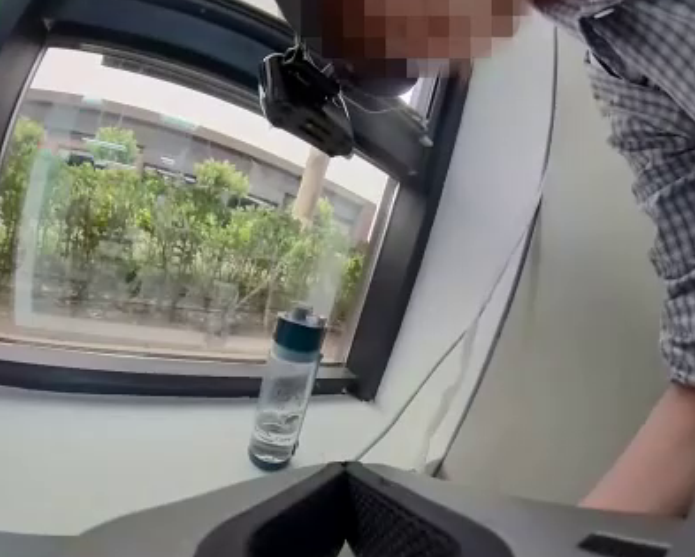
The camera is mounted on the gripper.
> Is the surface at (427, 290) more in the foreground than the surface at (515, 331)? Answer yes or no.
No.
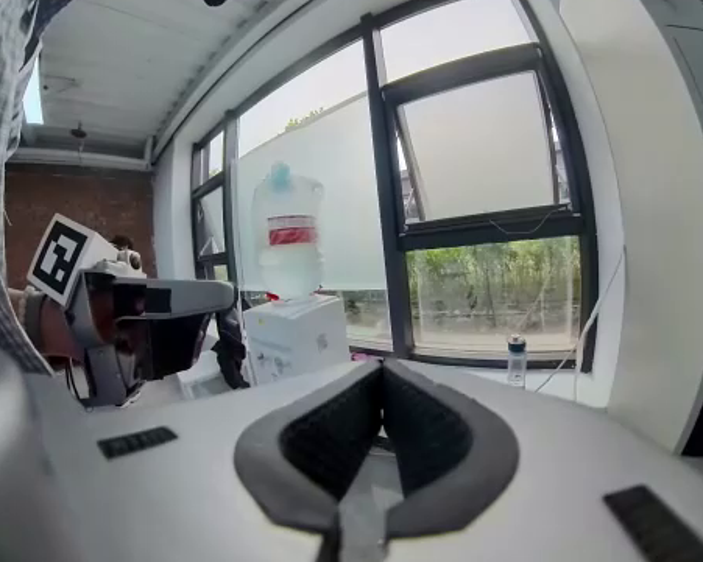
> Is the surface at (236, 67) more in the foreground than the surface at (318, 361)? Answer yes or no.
No.
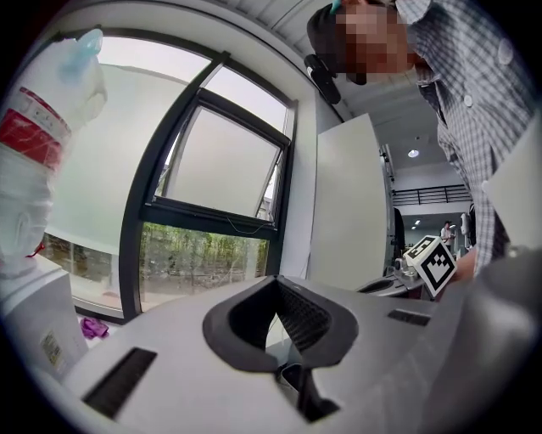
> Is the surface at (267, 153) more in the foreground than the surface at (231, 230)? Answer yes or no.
No.
